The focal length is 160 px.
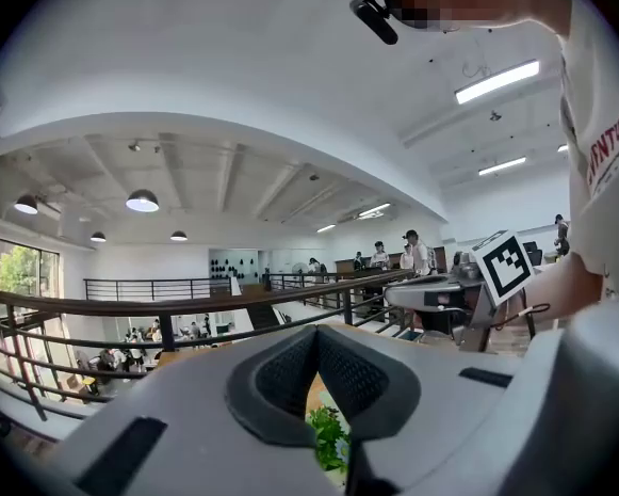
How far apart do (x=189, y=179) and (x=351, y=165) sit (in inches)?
176.20

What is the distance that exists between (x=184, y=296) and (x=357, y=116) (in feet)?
23.286

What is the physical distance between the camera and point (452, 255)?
12.708 ft

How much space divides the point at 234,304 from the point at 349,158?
1637mm

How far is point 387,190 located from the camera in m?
2.033

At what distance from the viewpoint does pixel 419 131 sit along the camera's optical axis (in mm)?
2280

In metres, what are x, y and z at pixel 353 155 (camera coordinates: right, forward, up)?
(0.465, 1.554, 1.005)

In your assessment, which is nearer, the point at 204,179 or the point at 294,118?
the point at 294,118

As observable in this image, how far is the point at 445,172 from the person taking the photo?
11.073 ft

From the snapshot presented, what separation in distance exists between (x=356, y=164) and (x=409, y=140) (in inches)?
85.46

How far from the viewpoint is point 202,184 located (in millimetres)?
4063

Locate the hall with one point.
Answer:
(410,254)

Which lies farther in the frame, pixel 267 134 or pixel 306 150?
pixel 306 150

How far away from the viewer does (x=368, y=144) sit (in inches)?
71.23

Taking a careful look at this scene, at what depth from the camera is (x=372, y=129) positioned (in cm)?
198.5

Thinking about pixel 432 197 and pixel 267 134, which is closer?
pixel 267 134

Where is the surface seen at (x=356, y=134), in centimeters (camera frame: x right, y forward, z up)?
(56.8, 169.6, 140.2)

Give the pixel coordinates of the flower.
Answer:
(329,440)

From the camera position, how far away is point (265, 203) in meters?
5.373
